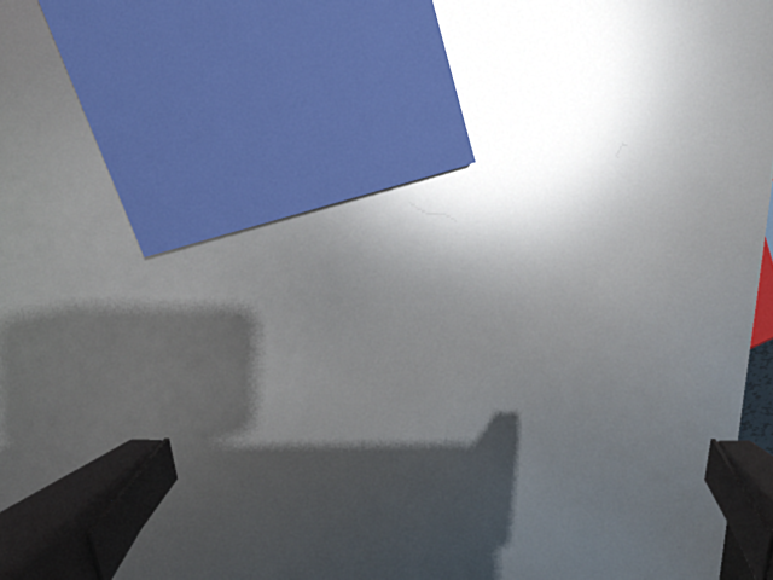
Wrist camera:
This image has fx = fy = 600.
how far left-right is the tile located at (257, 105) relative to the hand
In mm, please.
60 left
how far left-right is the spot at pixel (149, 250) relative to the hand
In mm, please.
95 left
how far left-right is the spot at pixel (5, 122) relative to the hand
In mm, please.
136 left
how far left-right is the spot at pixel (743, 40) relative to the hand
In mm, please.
101 right
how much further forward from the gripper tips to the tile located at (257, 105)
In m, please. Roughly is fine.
0.10
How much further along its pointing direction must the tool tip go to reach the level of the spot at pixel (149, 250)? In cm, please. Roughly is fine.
9
